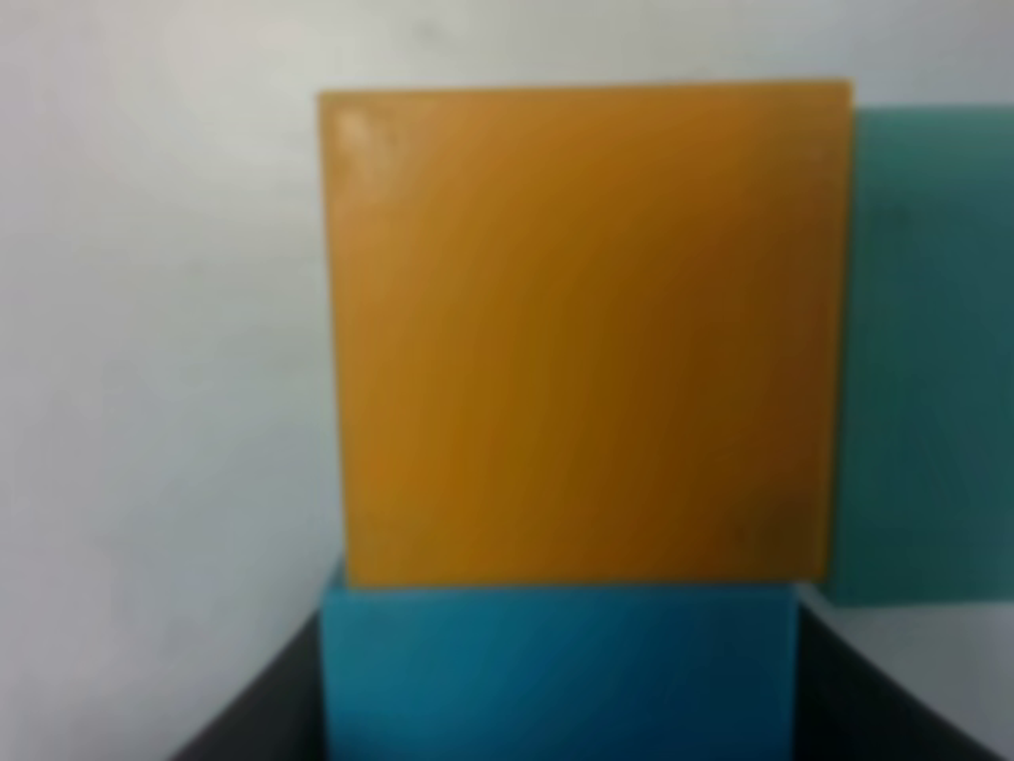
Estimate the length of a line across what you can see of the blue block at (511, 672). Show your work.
Physical size ≈ 4.5 cm
Opposite edges: (324, 672), (794, 672)
Apparent size = 794 − 324 = 470 px
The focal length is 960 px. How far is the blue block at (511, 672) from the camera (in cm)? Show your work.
Depth = focal length × physical size / apparent size = 960 × 4.5 / 470 = 9.2 cm
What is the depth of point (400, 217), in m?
0.083
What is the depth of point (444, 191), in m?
0.083
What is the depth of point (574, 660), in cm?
9.3
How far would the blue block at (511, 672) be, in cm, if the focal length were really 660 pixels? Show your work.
Depth = focal length × physical size / apparent size = 660 × 4.5 / 470 = 6.3 cm
